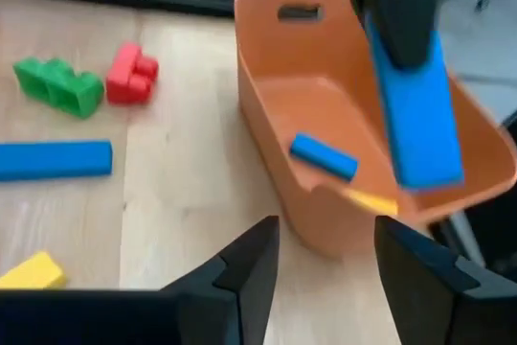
Now find how far the green block located at 71,92 is from the yellow block located at 37,274.
16.2 cm
Determine the physical width of the green block located at 71,92.
4.4 cm
Need the farther of the green block located at 71,92 and the yellow block located at 37,274 from the camera.
The green block
